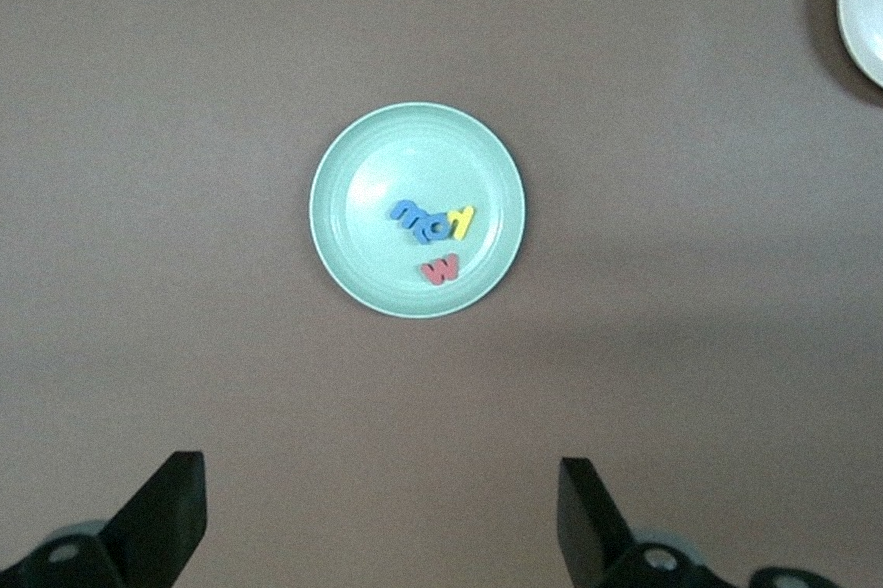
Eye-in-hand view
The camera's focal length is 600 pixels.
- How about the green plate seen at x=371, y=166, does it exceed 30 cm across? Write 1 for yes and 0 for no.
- 0
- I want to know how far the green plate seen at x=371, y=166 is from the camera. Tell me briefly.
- Depth: 57.5 cm.
